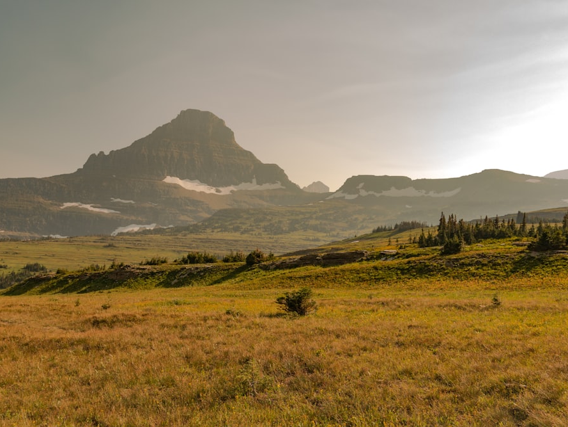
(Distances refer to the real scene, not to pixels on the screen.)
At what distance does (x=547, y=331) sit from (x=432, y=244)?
64539 mm

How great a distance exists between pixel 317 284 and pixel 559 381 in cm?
3601

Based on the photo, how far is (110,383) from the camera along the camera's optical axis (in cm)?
1076

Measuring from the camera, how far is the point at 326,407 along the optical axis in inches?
336

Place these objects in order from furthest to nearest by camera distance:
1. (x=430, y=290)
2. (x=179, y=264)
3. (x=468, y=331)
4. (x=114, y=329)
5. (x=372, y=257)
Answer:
1. (x=179, y=264)
2. (x=372, y=257)
3. (x=430, y=290)
4. (x=114, y=329)
5. (x=468, y=331)

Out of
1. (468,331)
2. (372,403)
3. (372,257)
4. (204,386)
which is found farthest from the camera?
(372,257)

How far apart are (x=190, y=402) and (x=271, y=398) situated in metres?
2.54

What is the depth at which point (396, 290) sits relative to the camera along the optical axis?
35940mm

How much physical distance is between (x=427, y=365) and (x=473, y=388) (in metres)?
2.09

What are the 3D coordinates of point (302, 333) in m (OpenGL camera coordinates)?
(0.98, -6.34, -15.95)

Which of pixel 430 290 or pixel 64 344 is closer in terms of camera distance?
pixel 64 344

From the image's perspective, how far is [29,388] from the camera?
1070 centimetres

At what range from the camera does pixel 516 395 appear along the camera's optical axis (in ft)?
27.4

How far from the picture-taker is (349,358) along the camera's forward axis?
12077 mm

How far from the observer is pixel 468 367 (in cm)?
1030

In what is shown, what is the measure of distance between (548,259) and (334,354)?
39660mm

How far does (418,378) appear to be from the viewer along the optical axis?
10.0 meters

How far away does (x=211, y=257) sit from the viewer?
79219 mm

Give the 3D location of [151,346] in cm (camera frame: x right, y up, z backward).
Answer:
(-646, -651, -1495)

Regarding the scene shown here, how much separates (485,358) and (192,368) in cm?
1106

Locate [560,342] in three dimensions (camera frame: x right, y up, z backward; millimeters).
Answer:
(11038, -5191, -12066)

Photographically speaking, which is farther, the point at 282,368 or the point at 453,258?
the point at 453,258
